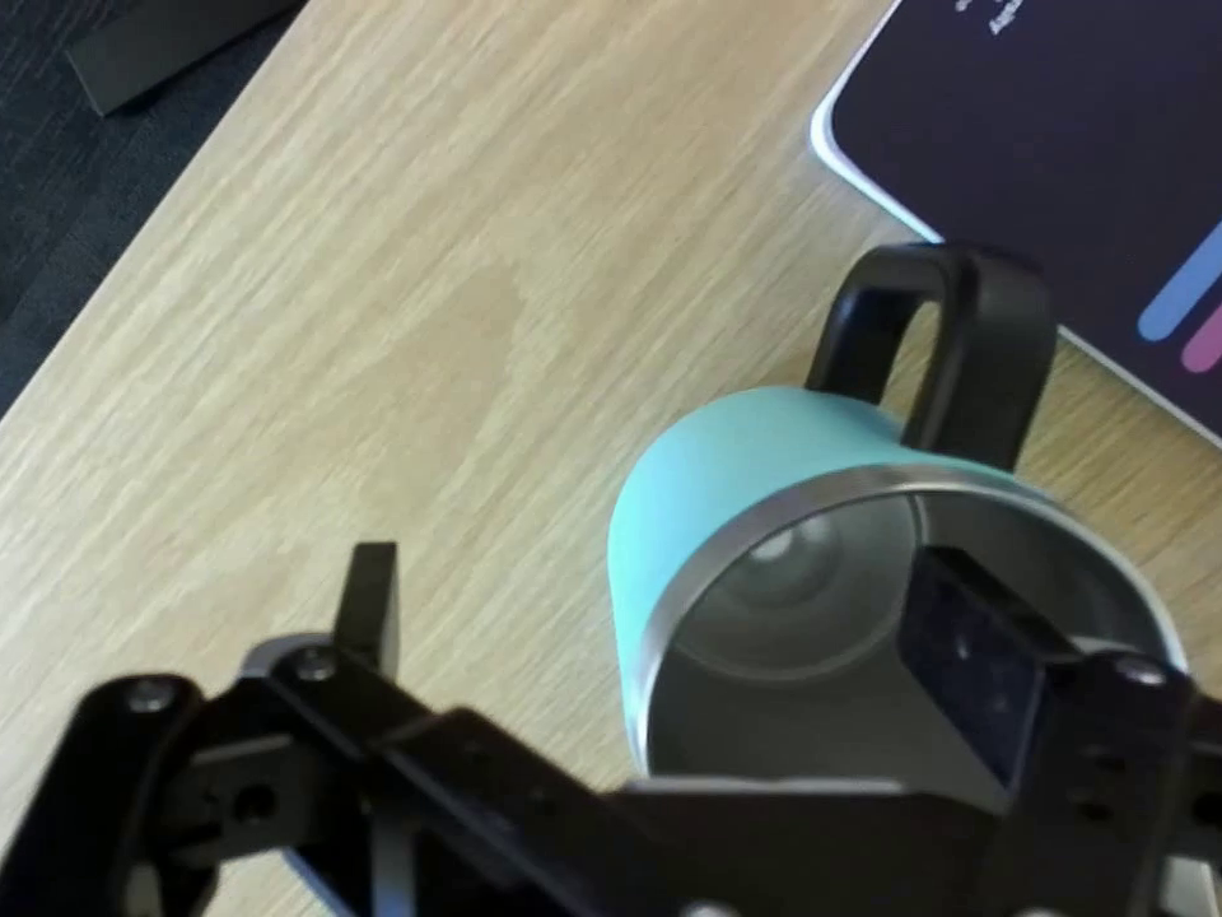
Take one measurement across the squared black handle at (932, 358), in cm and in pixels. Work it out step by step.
Actual size: about 3.8 cm
Opposite edges: (904, 445), (971, 245)
Apparent size = sqrt((971 - 904)^2 + (445 - 245)^2) = 211 px
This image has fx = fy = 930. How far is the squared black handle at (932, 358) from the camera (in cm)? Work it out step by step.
Distance from the camera = focal length * actual size / apparent size = 930 * 3.8 / 211 = 16.7 cm
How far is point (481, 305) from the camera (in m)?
0.263
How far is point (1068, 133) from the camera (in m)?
0.227
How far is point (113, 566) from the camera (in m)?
0.293
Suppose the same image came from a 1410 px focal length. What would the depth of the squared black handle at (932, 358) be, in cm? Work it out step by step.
Distance from the camera = focal length * actual size / apparent size = 1410 * 3.8 / 211 = 25.4 cm
